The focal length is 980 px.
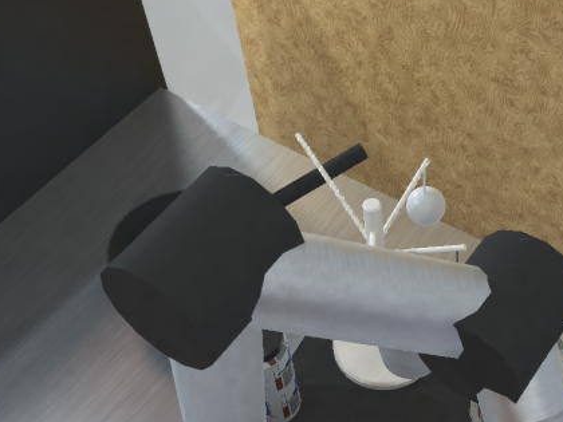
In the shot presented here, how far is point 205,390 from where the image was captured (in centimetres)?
68.2

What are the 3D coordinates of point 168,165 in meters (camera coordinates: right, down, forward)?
(-0.157, -0.063, 1.398)

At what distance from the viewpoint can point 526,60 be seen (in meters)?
1.257

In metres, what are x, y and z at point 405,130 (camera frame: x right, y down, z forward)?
(0.192, -0.125, 1.519)

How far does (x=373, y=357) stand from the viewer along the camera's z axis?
1124mm

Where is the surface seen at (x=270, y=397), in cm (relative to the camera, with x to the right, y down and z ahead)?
(-1.3, 19.9, 104.4)

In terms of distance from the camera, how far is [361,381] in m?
1.107

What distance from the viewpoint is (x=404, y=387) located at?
110.7cm

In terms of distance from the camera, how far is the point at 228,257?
1.886ft

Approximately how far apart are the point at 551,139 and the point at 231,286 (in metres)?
0.857

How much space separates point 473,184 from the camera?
149.5cm

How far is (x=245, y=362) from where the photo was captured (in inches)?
26.22

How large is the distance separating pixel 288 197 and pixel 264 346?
248mm

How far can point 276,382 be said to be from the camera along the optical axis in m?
1.029

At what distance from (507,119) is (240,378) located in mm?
795
